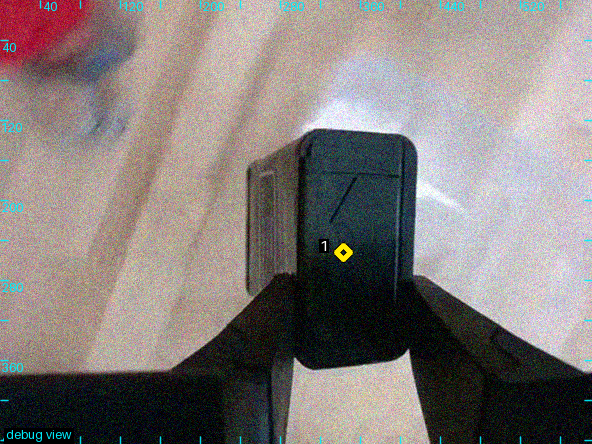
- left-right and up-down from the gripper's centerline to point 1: 0.4 centimeters to the left, 1.5 centimeters up
